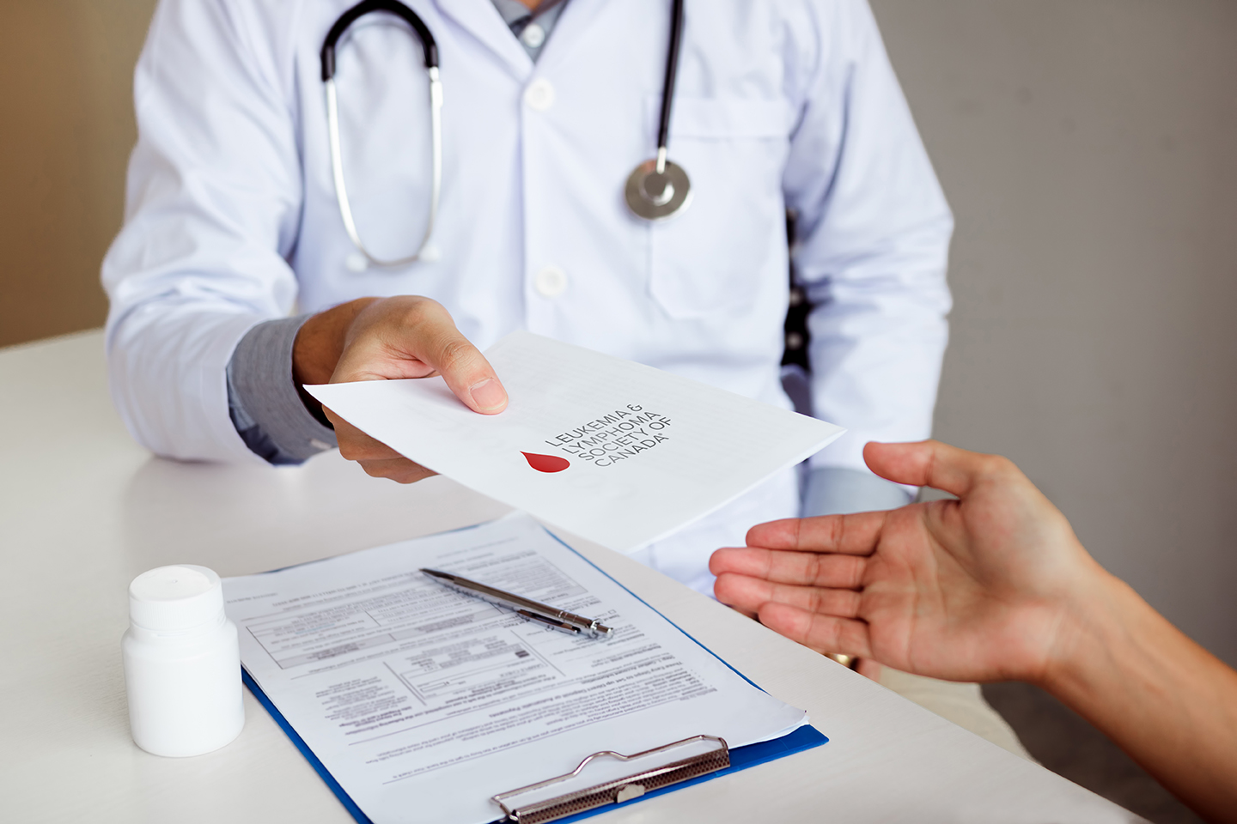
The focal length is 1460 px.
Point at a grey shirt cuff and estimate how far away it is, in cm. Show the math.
Pixel: (272, 396)
Endpoints: (255, 326), (289, 463)
Apparent size = sqrt((289 - 255)**2 + (463 - 326)**2) = 141 px
Physical size ~ 8.8 cm
Distance from the camera = focal length * physical size / apparent size = 1460 * 8.8 / 141 = 91.1 cm
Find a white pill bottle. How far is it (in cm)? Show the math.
Pixel: (180, 663)
Endpoints: (173, 567), (188, 755)
Apparent size = sqrt((188 - 173)**2 + (755 - 567)**2) = 189 px
Physical size ~ 8.2 cm
Distance from the camera = focal length * physical size / apparent size = 1460 * 8.2 / 189 = 63.3 cm
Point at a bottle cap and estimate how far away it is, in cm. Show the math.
Pixel: (174, 598)
Endpoints: (129, 604), (222, 592)
Apparent size = sqrt((222 - 129)**2 + (604 - 592)**2) = 94 px
Physical size ~ 4.1 cm
Distance from the camera = focal length * physical size / apparent size = 1460 * 4.1 / 94 = 63.7 cm
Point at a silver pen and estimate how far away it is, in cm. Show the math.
Pixel: (523, 607)
Endpoints: (422, 570), (607, 636)
Apparent size = sqrt((607 - 422)**2 + (636 - 570)**2) = 196 px
Physical size ~ 10.1 cm
Distance from the camera = focal length * physical size / apparent size = 1460 * 10.1 / 196 = 75.2 cm
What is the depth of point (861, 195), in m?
1.136
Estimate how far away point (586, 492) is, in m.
0.637
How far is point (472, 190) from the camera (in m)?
1.037
